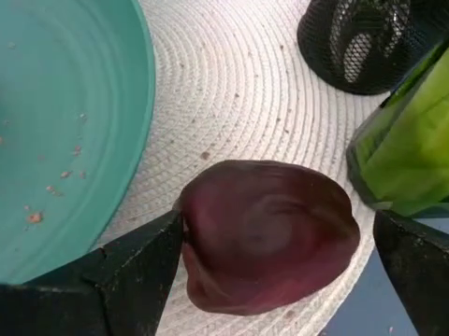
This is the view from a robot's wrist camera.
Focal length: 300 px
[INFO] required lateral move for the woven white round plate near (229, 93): left
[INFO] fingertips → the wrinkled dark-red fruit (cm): 1
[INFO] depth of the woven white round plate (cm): 18
